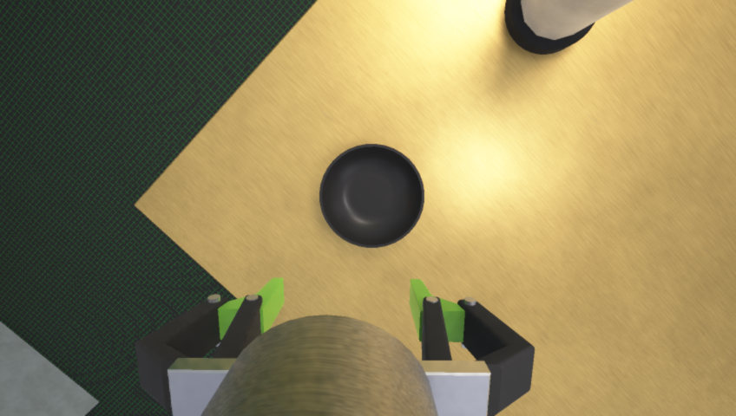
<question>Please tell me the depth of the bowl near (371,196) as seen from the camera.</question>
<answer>38.3 cm, roughly.</answer>
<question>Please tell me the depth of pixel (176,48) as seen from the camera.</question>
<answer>124.3 cm, roughly.</answer>
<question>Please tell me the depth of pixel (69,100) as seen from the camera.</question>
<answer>128.7 cm, roughly.</answer>
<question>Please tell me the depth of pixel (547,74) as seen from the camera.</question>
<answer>35.9 cm, roughly.</answer>
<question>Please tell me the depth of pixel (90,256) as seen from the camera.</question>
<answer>139.8 cm, roughly.</answer>
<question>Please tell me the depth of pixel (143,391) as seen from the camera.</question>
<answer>150.7 cm, roughly.</answer>
